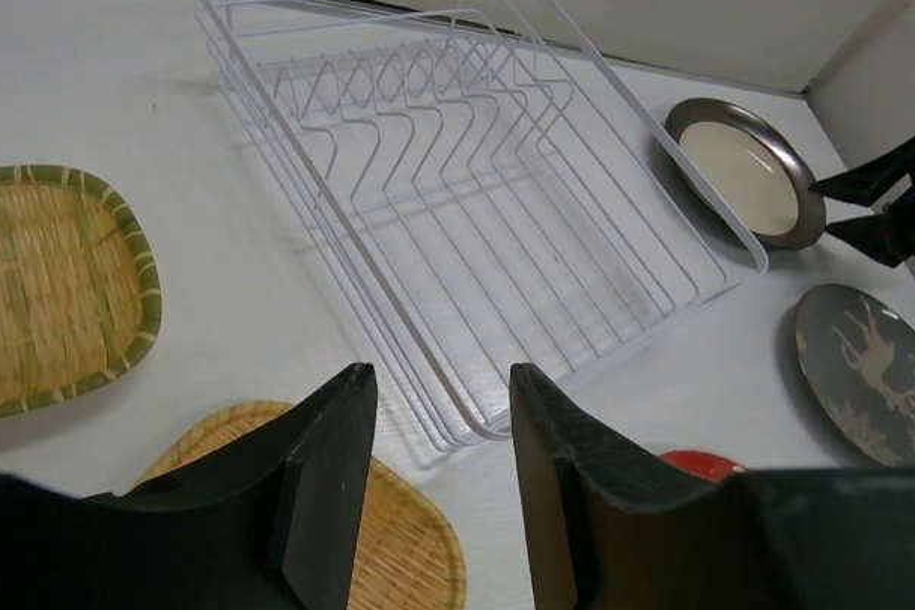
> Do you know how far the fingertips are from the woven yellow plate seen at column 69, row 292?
13.1 inches.
